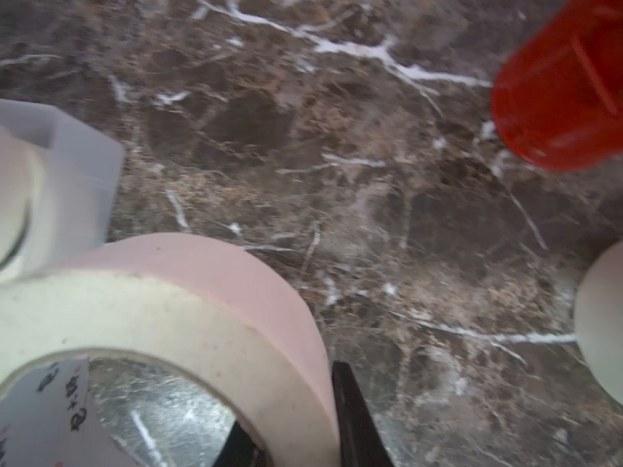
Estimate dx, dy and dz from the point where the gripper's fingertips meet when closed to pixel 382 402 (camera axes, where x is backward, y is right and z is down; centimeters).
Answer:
(-9.7, 5.7, 6.2)

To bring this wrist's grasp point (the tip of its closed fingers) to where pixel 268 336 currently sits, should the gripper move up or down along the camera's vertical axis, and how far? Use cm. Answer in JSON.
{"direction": "up", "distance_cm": 3.0}

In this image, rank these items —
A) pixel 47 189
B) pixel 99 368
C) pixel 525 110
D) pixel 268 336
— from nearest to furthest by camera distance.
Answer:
pixel 268 336 → pixel 47 189 → pixel 525 110 → pixel 99 368

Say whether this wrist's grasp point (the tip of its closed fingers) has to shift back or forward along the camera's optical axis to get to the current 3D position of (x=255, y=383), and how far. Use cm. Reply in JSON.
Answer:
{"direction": "back", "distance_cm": 3.9}

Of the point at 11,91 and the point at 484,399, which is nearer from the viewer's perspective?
the point at 484,399

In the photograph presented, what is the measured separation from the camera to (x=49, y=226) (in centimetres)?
16.4

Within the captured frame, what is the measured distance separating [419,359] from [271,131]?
0.19 metres

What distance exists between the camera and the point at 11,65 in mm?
220

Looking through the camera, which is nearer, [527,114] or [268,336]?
[268,336]

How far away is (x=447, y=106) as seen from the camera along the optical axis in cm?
20.3

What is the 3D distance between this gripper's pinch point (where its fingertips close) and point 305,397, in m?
0.04

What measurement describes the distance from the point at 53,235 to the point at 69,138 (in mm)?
61

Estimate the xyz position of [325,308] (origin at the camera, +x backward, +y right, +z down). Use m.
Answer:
(-0.197, 0.010, 0.052)

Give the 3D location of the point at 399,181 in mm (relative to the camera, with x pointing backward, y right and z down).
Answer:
(-201, 65, -36)

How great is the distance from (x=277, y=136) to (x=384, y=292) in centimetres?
13.8

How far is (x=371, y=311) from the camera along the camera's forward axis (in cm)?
19.6

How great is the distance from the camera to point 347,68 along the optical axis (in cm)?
20.8

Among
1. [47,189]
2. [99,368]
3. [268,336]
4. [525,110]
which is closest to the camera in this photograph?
[268,336]

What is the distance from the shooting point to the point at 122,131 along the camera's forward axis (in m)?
0.21

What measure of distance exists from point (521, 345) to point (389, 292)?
0.09 meters

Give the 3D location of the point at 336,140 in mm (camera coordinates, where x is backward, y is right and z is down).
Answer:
(-205, 18, -67)

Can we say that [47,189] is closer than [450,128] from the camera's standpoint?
Yes

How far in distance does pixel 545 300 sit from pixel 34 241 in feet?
1.16

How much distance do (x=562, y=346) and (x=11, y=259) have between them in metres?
0.38

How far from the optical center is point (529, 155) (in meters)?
0.19

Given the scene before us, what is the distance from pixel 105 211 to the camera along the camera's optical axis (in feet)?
0.66

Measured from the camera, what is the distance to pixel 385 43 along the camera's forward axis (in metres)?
0.21
